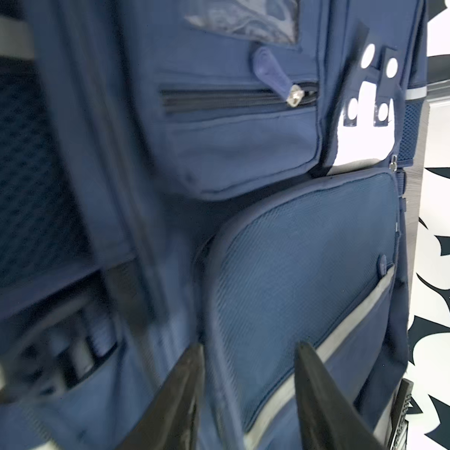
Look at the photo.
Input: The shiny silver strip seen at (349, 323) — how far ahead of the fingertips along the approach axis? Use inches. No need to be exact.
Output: 3 inches
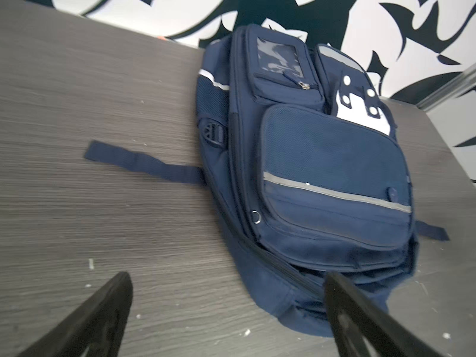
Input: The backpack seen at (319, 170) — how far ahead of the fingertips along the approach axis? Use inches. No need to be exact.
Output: 6 inches
